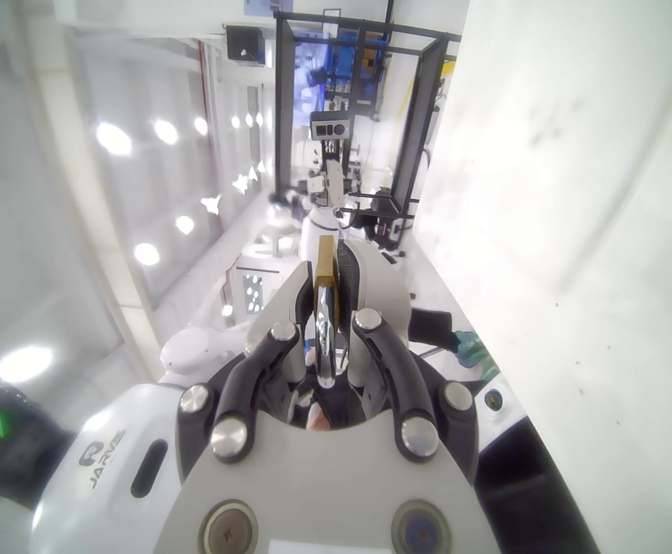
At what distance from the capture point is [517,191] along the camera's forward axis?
26.6cm

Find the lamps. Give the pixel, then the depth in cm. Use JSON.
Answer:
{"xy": [113, 138], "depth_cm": 303.2}

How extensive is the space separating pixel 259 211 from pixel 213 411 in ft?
19.280

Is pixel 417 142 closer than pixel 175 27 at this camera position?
Yes

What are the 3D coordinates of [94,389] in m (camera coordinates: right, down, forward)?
(-3.471, 1.786, 3.464)

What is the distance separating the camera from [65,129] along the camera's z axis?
2.418 metres

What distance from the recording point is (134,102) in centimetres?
314.9

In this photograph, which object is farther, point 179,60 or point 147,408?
point 179,60

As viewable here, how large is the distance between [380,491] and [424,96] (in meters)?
1.455

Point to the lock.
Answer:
(325, 326)

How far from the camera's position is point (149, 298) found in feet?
13.283

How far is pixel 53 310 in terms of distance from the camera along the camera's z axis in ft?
9.278

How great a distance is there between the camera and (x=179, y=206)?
4299mm

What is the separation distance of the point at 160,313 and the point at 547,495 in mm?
4883

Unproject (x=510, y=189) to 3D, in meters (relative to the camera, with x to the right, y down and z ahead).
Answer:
(0.201, -0.088, 0.278)

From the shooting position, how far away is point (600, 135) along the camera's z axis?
6.91 inches

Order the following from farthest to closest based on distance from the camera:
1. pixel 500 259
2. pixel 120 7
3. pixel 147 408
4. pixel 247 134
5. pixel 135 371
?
pixel 247 134 > pixel 135 371 > pixel 120 7 > pixel 147 408 > pixel 500 259

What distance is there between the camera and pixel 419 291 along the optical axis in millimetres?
1981

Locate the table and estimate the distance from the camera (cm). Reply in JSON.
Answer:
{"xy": [551, 184], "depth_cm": 22.2}

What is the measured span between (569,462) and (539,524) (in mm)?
542
